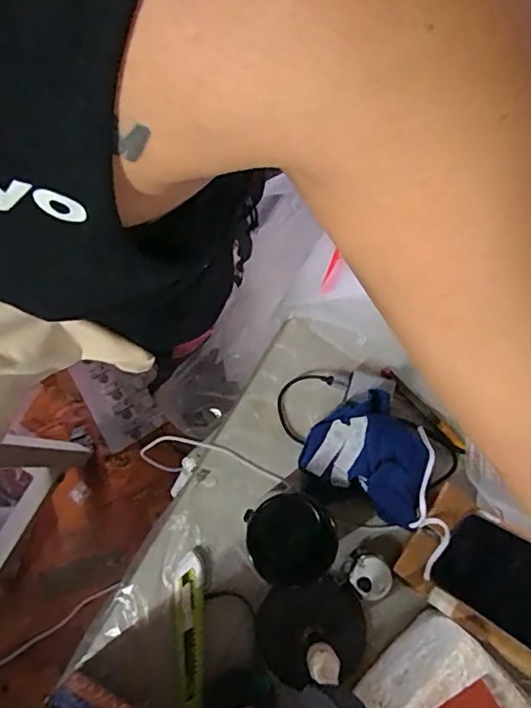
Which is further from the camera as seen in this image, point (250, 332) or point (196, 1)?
point (250, 332)

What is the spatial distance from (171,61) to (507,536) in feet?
1.593

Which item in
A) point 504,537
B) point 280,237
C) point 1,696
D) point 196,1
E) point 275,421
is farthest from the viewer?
point 1,696

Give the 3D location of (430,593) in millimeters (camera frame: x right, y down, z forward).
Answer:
(158, 229, 505)

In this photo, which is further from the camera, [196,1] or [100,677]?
[100,677]

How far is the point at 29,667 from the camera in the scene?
130.9 centimetres

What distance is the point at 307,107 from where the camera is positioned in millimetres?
151

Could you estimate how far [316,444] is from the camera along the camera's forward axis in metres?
0.540

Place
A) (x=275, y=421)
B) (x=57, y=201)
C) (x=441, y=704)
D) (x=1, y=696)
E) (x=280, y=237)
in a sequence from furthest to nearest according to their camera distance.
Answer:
(x=1, y=696), (x=280, y=237), (x=275, y=421), (x=441, y=704), (x=57, y=201)

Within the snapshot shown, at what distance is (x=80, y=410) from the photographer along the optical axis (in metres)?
1.396

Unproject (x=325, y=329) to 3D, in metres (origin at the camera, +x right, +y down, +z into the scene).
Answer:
(0.069, -0.028, 0.606)

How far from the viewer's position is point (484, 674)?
427 millimetres

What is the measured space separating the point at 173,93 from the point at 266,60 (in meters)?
0.034

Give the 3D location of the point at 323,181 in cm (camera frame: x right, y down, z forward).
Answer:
(2.0, -5.9, 18.1)

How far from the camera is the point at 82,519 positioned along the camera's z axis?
132.5 cm

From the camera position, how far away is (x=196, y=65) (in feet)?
0.507

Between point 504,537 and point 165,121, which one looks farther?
point 504,537

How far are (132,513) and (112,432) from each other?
0.697 feet

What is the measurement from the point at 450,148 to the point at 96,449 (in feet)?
4.328

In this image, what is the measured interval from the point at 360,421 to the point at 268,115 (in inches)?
15.78

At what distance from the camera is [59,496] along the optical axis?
1330 mm

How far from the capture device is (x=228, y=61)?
0.492 feet

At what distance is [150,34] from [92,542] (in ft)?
4.422
